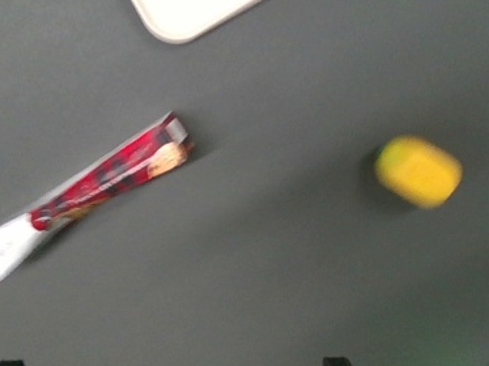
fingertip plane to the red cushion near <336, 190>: Not found
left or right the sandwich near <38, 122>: Not in the image
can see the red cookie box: True
